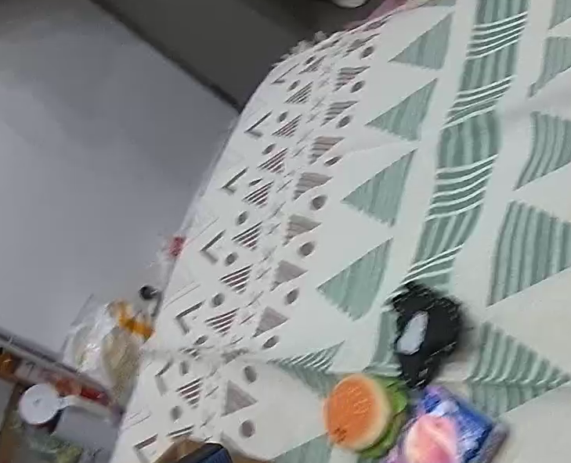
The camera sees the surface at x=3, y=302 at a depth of 52.5 inches.
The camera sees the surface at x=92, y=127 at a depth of 59.9 inches.
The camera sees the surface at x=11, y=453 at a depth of 87.9 inches.
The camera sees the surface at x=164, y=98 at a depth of 65.5 inches.
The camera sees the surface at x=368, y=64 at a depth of 22.5 inches.
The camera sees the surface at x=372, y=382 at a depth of 13.0 inches.
